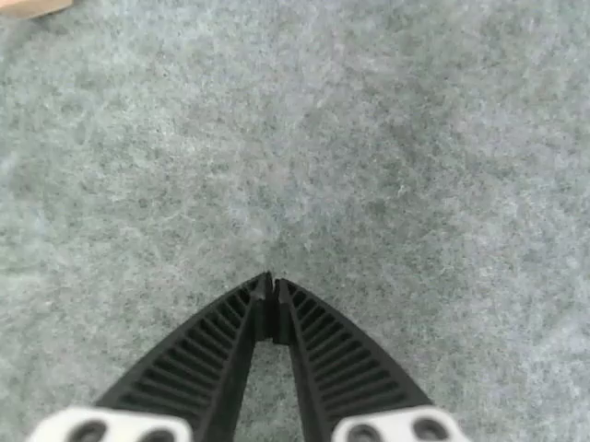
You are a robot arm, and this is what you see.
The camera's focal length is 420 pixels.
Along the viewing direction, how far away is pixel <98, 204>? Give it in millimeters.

132 mm

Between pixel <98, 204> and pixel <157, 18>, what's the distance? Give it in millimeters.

65 mm

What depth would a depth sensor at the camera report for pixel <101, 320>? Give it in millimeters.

128 mm

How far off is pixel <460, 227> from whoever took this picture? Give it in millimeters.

138 mm

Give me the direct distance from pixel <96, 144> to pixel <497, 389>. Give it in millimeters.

148 mm

